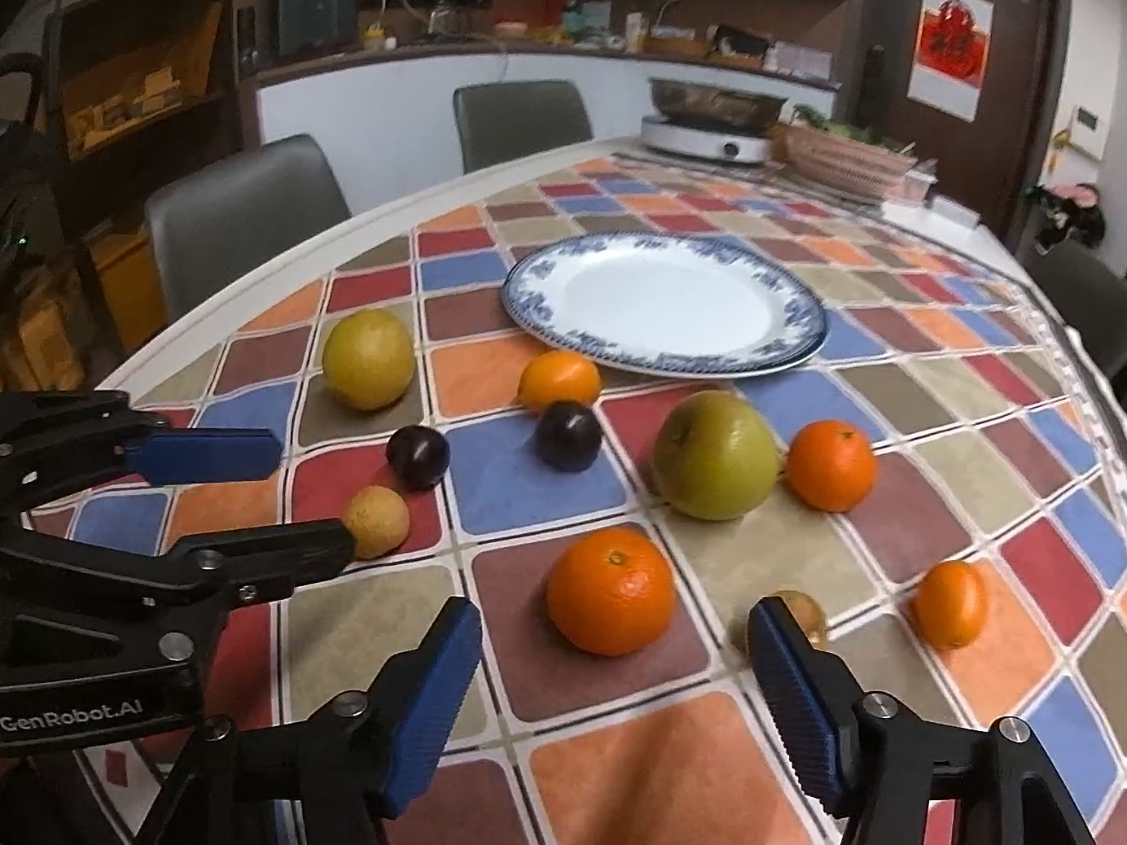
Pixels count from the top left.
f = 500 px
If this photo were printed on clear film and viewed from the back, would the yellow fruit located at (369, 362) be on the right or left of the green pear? Right.
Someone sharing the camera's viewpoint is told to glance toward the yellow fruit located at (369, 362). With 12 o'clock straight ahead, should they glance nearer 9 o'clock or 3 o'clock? 9 o'clock.
